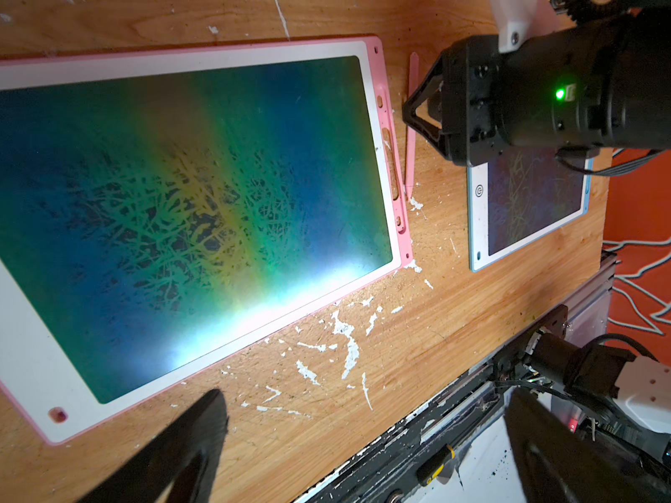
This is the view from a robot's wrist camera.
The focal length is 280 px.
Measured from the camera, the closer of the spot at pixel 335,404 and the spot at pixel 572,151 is the spot at pixel 572,151.
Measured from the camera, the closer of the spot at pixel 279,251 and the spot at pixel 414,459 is the spot at pixel 279,251.
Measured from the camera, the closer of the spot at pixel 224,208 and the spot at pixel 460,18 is the spot at pixel 224,208.
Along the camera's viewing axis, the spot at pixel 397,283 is 29 cm out.
